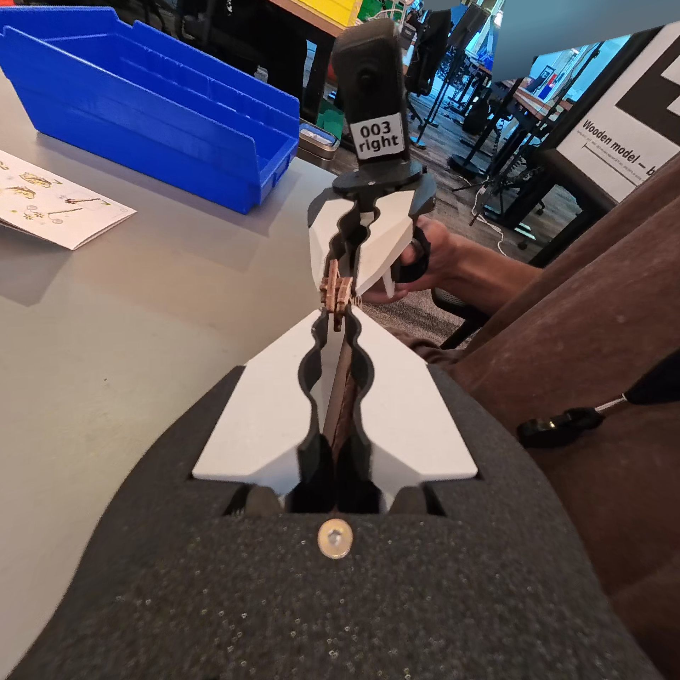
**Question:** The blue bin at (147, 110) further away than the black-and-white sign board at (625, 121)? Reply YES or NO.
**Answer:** NO.

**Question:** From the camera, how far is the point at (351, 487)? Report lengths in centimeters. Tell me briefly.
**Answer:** The point at (351, 487) is at a depth of 22.9 centimetres.

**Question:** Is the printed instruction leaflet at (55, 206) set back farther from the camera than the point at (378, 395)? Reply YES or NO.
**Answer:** YES.

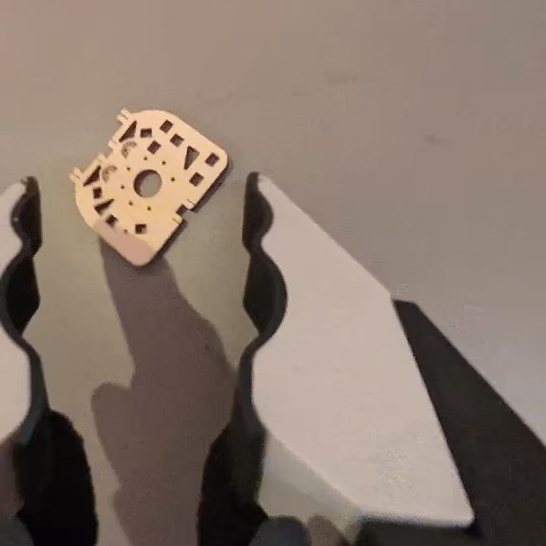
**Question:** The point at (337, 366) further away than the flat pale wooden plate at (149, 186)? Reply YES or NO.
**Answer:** NO.

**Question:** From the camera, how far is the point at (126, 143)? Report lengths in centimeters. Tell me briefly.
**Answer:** The point at (126, 143) is at a depth of 17.0 centimetres.

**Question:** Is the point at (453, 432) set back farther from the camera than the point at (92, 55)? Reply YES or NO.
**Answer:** NO.

